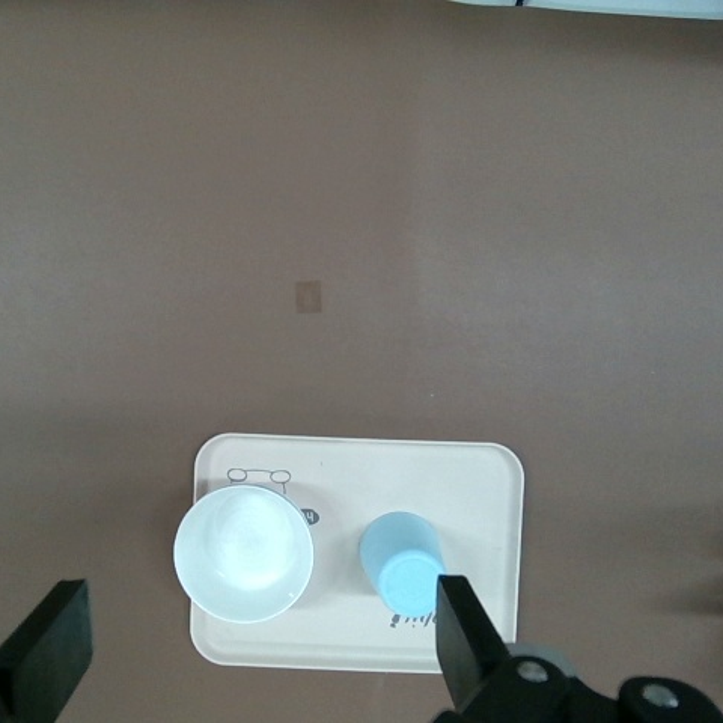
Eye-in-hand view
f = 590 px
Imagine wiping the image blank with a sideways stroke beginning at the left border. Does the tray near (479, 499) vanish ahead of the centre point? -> no
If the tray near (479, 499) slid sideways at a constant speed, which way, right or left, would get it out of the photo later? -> left
